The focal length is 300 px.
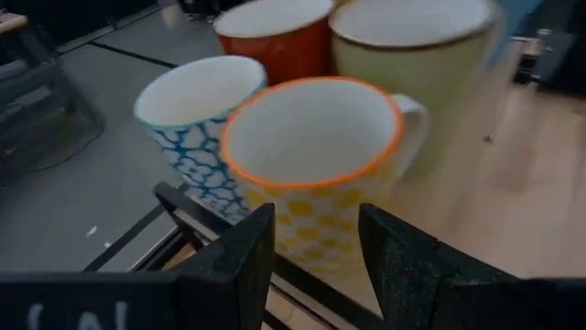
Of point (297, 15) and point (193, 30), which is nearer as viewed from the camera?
point (297, 15)

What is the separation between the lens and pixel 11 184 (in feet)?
6.582

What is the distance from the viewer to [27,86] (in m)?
2.260

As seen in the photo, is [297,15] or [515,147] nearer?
[297,15]

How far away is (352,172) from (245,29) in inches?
5.79

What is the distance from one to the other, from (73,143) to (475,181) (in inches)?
106.28

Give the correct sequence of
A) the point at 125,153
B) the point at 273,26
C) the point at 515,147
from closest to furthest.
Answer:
the point at 273,26, the point at 515,147, the point at 125,153

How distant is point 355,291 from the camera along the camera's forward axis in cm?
18.4

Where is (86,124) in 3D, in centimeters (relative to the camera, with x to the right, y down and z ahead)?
(-173.2, -36.2, 243.6)

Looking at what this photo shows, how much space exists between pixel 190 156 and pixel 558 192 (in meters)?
0.444

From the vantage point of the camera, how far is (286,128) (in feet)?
0.532

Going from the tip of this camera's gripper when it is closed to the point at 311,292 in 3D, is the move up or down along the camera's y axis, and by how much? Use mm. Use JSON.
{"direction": "down", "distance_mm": 48}

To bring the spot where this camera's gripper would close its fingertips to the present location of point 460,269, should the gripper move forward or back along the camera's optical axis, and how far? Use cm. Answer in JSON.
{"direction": "back", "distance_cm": 4.8}

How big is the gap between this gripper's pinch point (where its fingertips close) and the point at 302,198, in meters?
0.013

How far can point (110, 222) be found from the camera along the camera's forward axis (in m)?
1.611

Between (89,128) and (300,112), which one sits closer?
(300,112)

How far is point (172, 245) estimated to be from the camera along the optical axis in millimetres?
384

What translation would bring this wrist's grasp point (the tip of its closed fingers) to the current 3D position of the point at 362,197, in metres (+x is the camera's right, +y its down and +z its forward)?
(0.017, -0.007, 0.012)

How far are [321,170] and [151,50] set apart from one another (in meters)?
3.725

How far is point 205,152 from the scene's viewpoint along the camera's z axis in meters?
0.168

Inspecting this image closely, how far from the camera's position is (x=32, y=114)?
270.9cm

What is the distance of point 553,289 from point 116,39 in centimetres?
472.5

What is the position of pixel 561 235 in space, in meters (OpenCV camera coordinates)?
(0.303, 0.076, 0.333)

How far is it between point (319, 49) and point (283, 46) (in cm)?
2.6

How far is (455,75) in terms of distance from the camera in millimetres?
166

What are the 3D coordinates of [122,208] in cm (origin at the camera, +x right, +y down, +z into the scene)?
(-98.1, 23.0, 167.0)

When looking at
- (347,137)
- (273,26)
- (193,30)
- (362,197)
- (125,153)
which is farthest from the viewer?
(193,30)
